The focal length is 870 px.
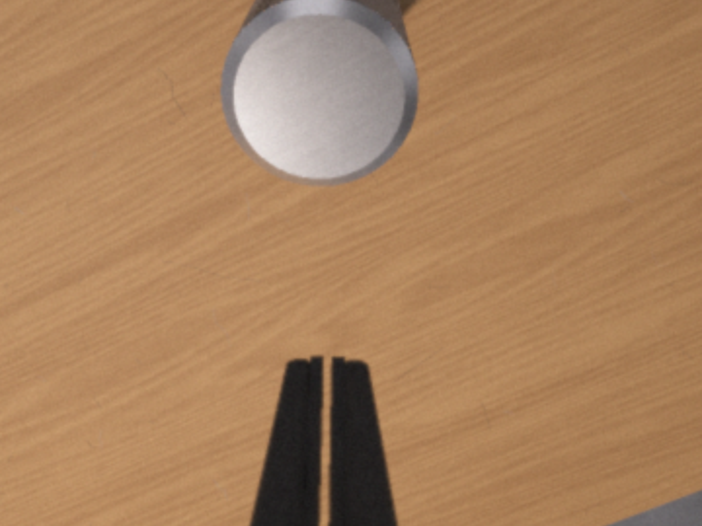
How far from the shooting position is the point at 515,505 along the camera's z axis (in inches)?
18.46

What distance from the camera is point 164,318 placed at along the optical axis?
0.42 meters

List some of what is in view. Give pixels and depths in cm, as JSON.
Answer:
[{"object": "can", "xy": [322, 67], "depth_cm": 22.4}]

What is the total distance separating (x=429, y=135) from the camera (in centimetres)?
37.3

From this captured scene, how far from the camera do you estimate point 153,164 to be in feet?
1.24

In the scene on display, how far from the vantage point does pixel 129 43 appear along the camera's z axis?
35.4 centimetres
